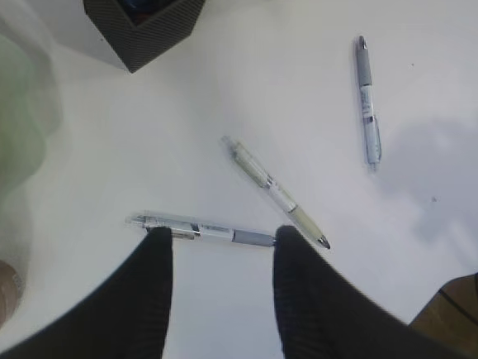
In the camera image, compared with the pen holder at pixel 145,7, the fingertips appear lower.
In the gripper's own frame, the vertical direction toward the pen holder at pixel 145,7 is up.
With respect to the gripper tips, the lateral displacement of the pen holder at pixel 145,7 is 6.9 centimeters to the left.
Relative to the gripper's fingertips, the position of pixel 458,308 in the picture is lower.
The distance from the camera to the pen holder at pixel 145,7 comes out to 37.2 centimeters.
